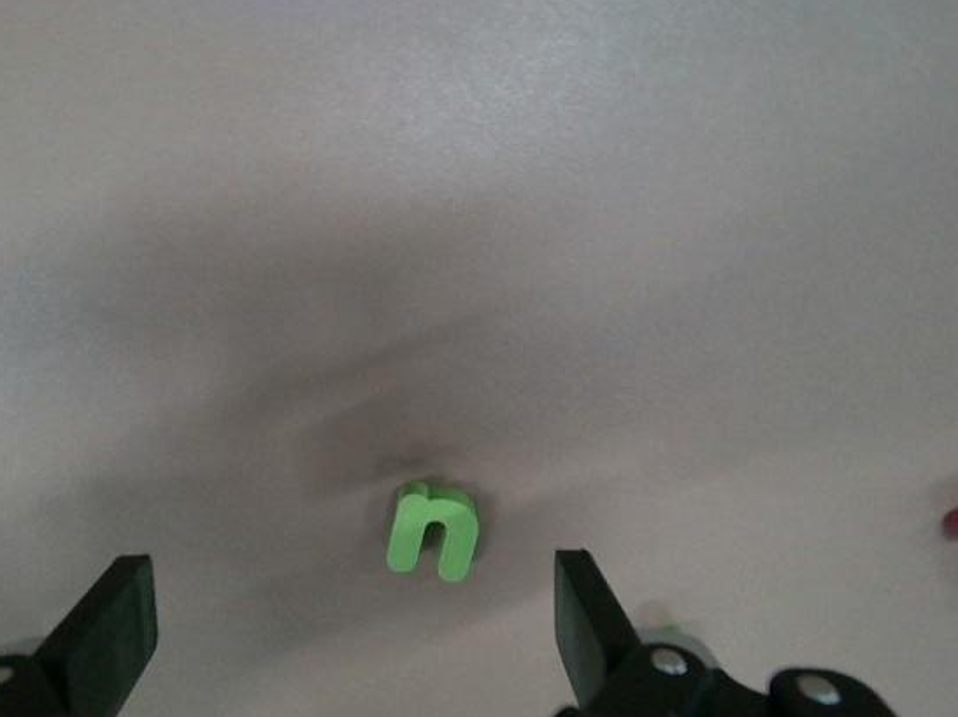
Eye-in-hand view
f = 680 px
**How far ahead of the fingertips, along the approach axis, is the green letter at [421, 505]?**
I'd say 0.9 inches.

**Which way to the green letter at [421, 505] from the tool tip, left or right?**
Hmm, right.

